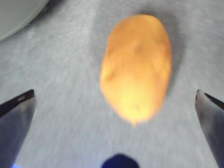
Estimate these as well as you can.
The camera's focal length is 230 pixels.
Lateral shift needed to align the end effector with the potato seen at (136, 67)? Right 0.016 metres.
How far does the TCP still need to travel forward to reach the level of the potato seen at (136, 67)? 0.051 metres.
